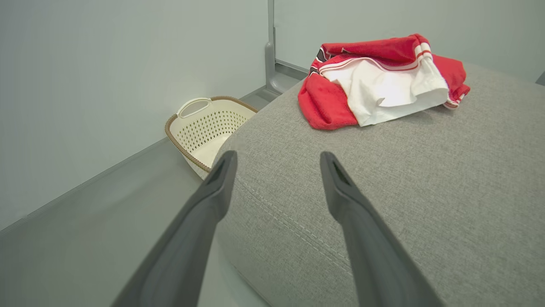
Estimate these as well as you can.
Input: Compared to the garment at <385, 71>, does the white basket at <197, 130> lie to the left or the right in this wrist-camera image?
Output: Left
Input: Would you say the garment at <385, 71> is farther from the viewer than the white basket at <197, 130>, or closer to the viewer?
Output: Closer
Input: Ignoring horizontal offset, is the white basket at <197, 130> down or up from the garment at <385, 71> in the frame?
Output: Down
